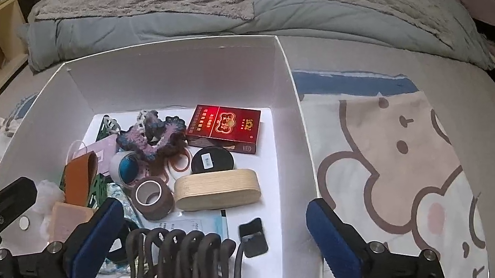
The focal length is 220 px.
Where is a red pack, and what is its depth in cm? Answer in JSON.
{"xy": [231, 128], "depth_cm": 27.3}
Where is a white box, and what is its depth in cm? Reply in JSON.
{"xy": [169, 77], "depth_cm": 28.6}
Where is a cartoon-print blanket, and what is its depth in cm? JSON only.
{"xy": [389, 171], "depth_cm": 23.2}
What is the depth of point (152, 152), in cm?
24.6
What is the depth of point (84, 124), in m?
0.33
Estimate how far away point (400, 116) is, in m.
0.28
